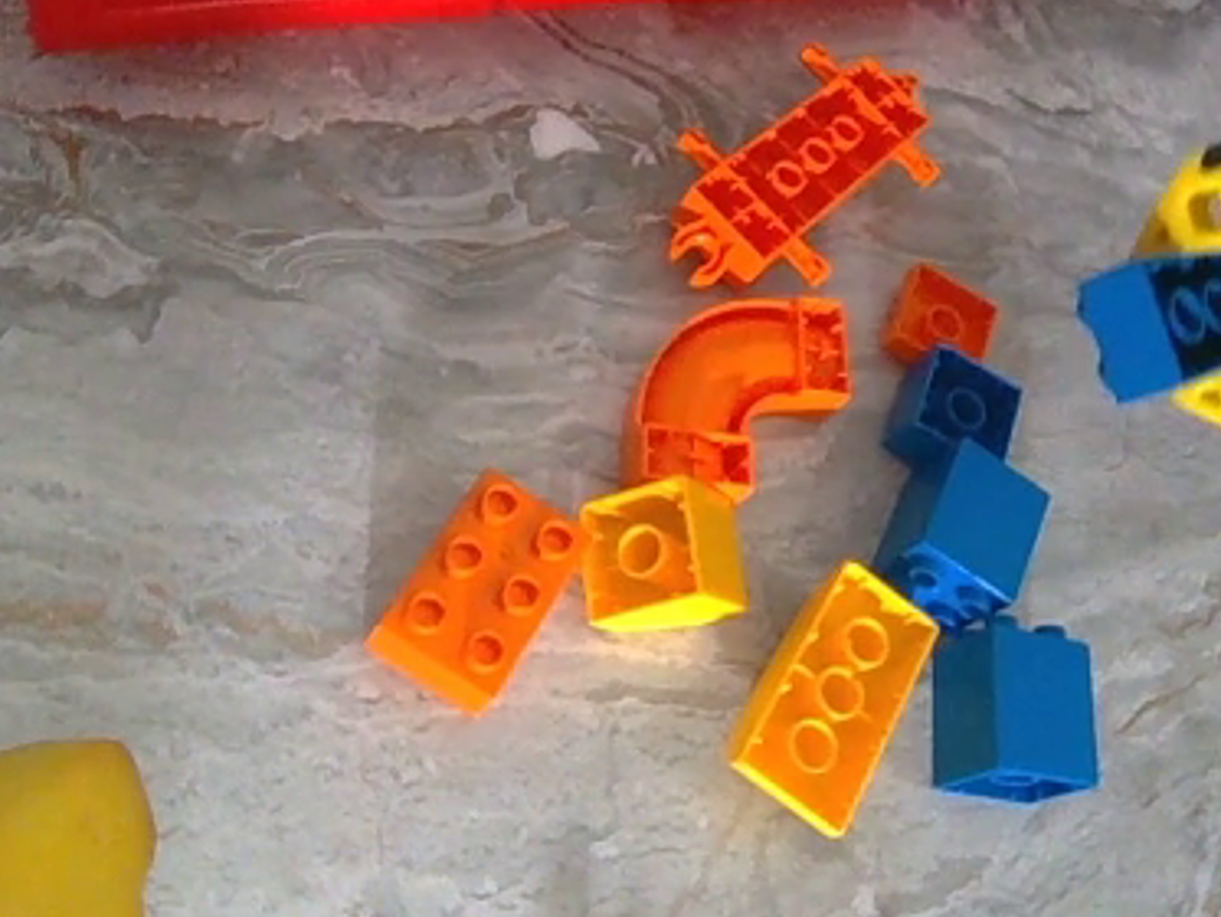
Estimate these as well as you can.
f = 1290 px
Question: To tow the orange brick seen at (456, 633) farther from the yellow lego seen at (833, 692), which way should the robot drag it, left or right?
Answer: left

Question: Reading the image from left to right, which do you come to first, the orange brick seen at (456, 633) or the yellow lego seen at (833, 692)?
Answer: the orange brick

